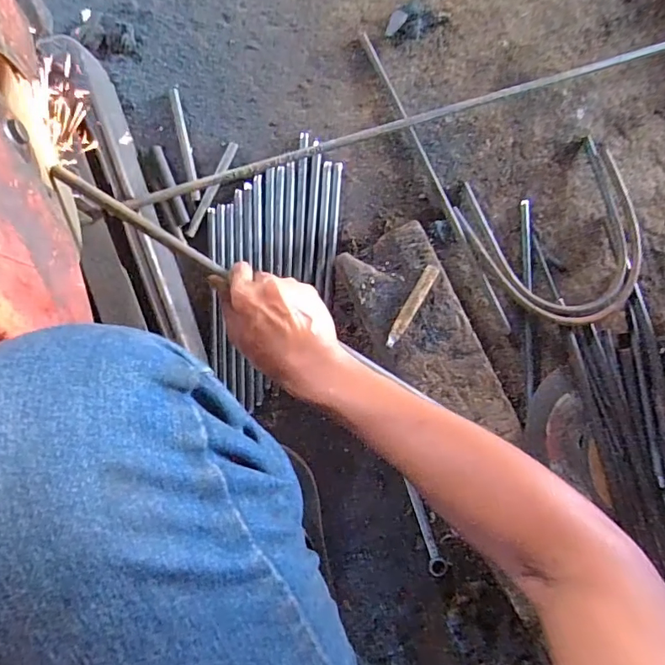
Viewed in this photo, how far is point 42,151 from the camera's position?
1.400 ft

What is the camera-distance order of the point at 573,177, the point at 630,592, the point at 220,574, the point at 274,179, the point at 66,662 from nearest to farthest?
the point at 66,662 < the point at 220,574 < the point at 630,592 < the point at 274,179 < the point at 573,177

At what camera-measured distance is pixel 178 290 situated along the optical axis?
24.00 inches

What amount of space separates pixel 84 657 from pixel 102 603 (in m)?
0.02

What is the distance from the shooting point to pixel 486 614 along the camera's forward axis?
2.081 feet

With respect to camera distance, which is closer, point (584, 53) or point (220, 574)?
point (220, 574)

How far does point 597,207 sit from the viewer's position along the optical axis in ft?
2.33

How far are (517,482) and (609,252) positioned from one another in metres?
0.53

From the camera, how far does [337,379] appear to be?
0.38m

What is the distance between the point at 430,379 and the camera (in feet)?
2.03

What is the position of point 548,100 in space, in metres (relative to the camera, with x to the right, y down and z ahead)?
(0.319, -0.343, 0.706)

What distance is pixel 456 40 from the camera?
2.263 ft

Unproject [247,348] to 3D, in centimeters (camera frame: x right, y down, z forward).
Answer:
(-7.1, 1.3, 40.2)

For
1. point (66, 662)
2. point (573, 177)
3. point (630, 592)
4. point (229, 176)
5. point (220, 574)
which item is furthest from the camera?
point (573, 177)

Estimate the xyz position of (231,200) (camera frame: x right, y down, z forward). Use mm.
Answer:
(-135, -177, 642)

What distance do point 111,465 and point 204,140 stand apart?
594mm

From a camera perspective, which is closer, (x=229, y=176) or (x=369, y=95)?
(x=229, y=176)

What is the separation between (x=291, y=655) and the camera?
0.19m

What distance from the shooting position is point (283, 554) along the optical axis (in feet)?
0.64

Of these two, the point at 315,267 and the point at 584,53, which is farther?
the point at 584,53

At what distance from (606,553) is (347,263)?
423 millimetres

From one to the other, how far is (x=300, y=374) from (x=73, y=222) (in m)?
0.27

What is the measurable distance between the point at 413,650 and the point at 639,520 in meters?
0.36
